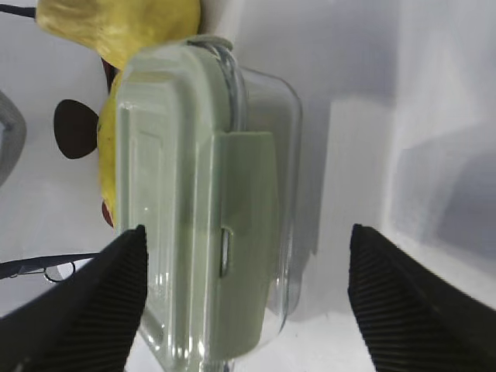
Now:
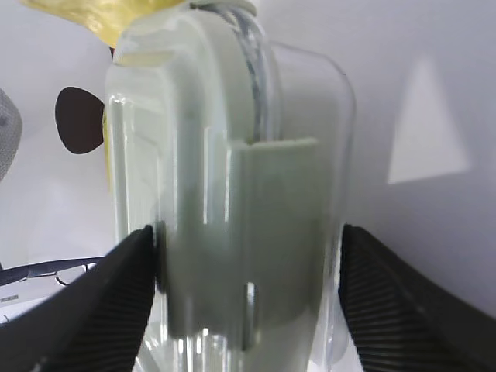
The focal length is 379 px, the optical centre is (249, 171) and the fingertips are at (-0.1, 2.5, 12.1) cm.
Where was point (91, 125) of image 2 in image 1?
[85, 133]
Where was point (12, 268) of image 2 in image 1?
[5, 262]
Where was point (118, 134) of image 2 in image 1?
[125, 133]
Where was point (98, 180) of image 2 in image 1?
[90, 182]
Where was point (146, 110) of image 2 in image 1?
[151, 113]
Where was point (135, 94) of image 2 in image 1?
[142, 102]
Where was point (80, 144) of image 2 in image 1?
[74, 150]
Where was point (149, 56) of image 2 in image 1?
[155, 74]
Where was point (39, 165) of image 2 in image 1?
[38, 168]
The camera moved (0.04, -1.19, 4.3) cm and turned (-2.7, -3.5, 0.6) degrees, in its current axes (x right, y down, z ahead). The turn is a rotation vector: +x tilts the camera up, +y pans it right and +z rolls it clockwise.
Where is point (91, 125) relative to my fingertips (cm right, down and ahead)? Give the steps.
In image 1: (85, 133)
Lens distortion: small
Corrected for the turn = (85, 133) rotated by (2.7, 3.5, -0.6) degrees = (111, 118)
Disparity in x = 111 − 91 = 20 px
Pixels from centre = 111 − 249 = -138 px
Depth = (focal length × move right − pixels from centre × move ahead) ÷ disparity = (379 × 0.04 − (-138) × 4.3) ÷ 20 = (15.16 − (-593.4)) ÷ 20 = 608.56 ÷ 20 = 30.4 cm
Right of the camera = (x − centre x) × depth ÷ focal length = (91 − 249) × 30.4 ÷ 379 = -12.7 cm
Down from the camera = (y − centre y) × depth ÷ focal length = (125 − 171) × 30.4 ÷ 379 = -3.7 cm
From the fingertips = (right, down, depth) − fingertips = (-12.7, -3.7, 30.4) − (-0.1, 2.5, 12.1) = (-12.6, -6.2, 18.3) cm
Is that point where the fingertips would close? no
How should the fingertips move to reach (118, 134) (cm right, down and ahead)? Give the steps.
In image 1: (125, 133)
Lens distortion: small
Corrected for the turn = (125, 133) rotated by (2.7, 3.5, -0.6) degrees = (149, 117)
Disparity in x = 149 − 118 = 31 px
Pixels from centre = 149 − 249 = -100 px
Depth = (focal length × move right − pixels from centre × move ahead) ÷ disparity = (379 × 0.04 − (-100) × 4.3) ÷ 31 = (15.16 − (-430)) ÷ 31 = 445.16 ÷ 31 = 14.4 cm
Right of the camera = (x − centre x) × depth ÷ focal length = (118 − 249) × 14.4 ÷ 379 = -5.0 cm
Down from the camera = (y − centre y) × depth ÷ focal length = (134 − 171) × 14.4 ÷ 379 = -1.4 cm
From the fingertips = (right, down, depth) − fingertips = (-5.0, -1.4, 14.4) − (-0.1, 2.5, 12.1) = (-4.9, -3.9, 2.3) cm
Is that point where the fingertips would close? no
